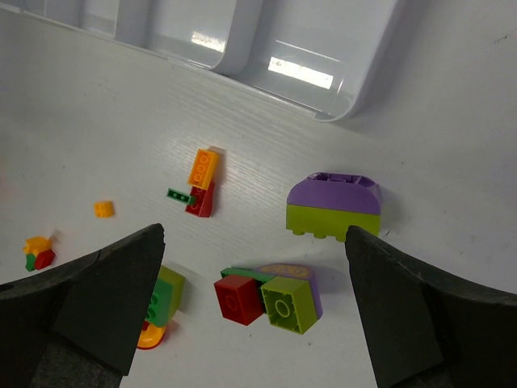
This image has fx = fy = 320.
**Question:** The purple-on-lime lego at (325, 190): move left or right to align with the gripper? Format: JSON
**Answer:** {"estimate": "left"}

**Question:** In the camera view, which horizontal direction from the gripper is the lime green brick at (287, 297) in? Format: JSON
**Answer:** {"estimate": "right"}

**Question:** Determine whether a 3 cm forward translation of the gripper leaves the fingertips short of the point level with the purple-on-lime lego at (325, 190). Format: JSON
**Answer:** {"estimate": true}

